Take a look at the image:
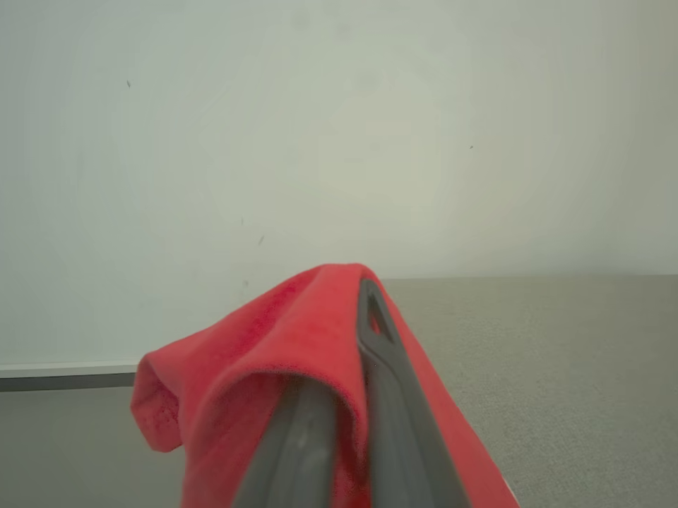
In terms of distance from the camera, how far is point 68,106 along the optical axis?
0.527m

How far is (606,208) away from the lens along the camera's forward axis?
0.664 m

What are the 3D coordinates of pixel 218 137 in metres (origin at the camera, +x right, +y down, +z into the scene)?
(-0.185, -0.180, 0.563)

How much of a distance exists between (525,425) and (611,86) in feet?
1.982

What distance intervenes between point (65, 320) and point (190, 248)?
11.43 inches

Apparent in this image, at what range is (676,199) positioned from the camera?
2.196 ft

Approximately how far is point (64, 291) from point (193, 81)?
44.1 cm

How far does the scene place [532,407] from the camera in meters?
0.308

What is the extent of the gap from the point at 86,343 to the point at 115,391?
12.1cm

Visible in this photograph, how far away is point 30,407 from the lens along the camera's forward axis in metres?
0.670

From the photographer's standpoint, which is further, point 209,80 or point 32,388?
point 32,388

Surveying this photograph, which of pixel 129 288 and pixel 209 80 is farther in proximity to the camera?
pixel 129 288

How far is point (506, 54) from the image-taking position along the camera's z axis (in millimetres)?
538

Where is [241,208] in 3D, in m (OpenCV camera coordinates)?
(-0.166, -0.077, 0.610)

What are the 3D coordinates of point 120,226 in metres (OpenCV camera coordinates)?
(-0.365, -0.045, 0.604)

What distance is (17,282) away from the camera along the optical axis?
62.6cm

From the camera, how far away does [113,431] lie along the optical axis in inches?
25.32

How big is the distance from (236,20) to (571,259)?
756 mm

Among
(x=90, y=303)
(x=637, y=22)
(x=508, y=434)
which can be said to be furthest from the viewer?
(x=90, y=303)

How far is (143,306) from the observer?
0.669 metres

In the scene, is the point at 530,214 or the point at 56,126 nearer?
the point at 56,126

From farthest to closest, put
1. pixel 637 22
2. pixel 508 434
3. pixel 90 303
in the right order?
1. pixel 90 303
2. pixel 637 22
3. pixel 508 434

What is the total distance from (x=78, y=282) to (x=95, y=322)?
88mm
